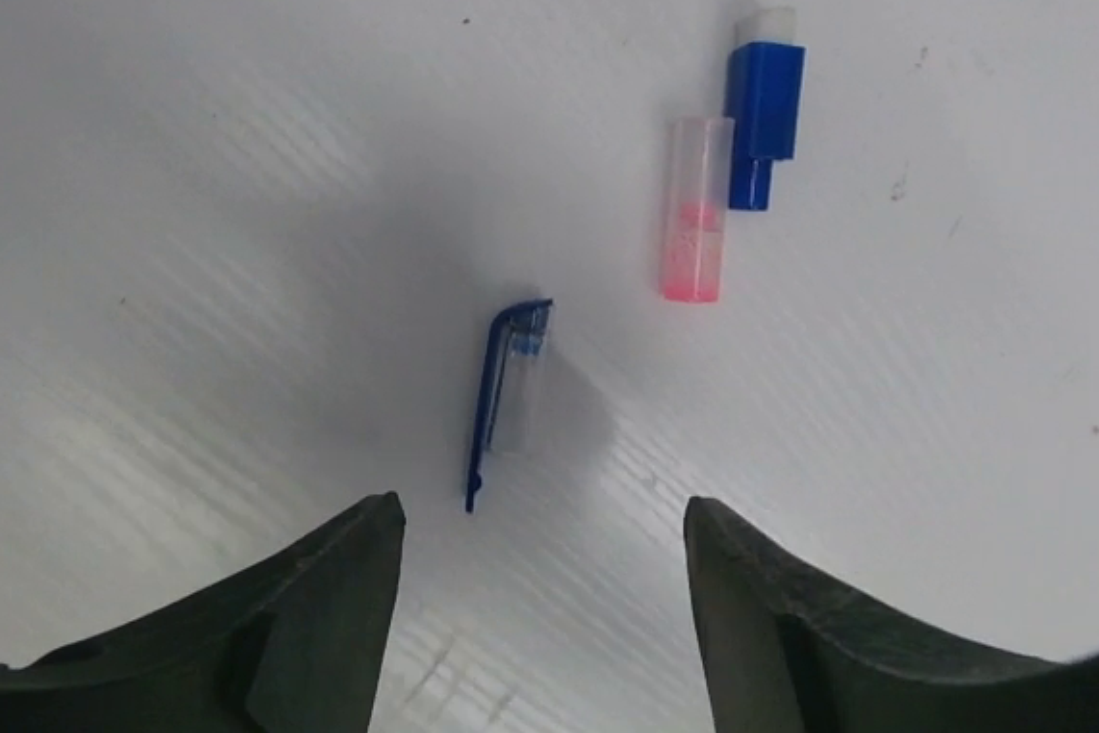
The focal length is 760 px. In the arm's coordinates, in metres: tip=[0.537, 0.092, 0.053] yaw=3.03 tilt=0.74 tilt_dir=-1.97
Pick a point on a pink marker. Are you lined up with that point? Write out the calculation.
Pink marker: at (701, 162)
Spot straight below the gripper: (517, 477)
Offset right in the image ≈ 0.041 m
Offset up in the image ≈ 0.070 m
Image right, in the arm's axes = (cos(yaw), sin(yaw)) = (cos(3.03), sin(3.03)) = (-0.994, 0.111)
Image up, in the arm's axes = (-sin(yaw), cos(yaw)) = (-0.111, -0.994)
Move = offset right × image right + offset up × image up = 0.041 × (-0.994, 0.111) + 0.070 × (-0.111, -0.994) = (-0.049, -0.065) m
Target = tip + move = (0.537, 0.092) + (-0.049, -0.065) = (0.488, 0.027) m
Length of the move = √((-0.049)² + (-0.065)²) = 0.081 m
Lined up (within 0.02 m)? 0.081 ≥ 0.02, so no
